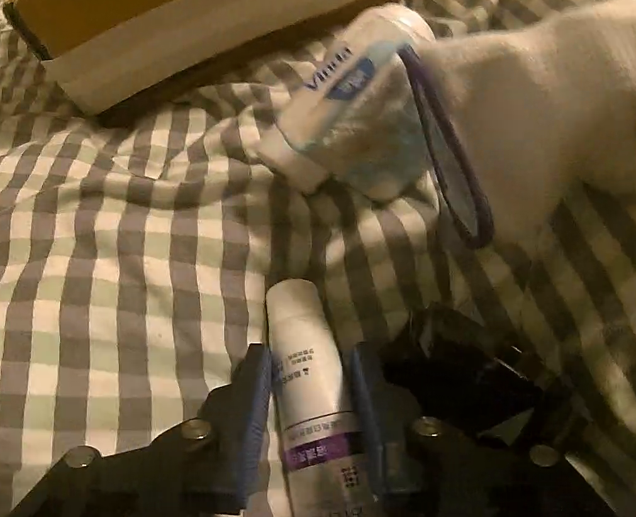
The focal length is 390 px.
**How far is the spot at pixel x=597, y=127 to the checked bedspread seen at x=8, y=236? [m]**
0.182 meters

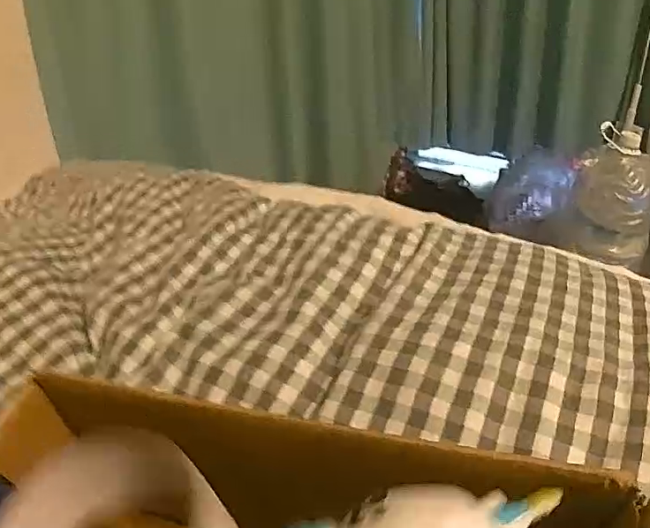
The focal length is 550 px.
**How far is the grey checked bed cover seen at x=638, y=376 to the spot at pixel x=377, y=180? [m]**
1.720 meters

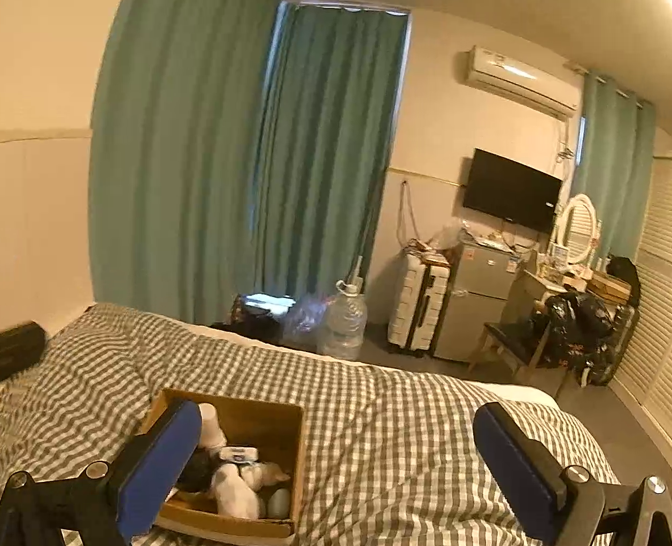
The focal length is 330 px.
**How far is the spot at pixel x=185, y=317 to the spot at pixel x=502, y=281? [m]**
1.915 meters

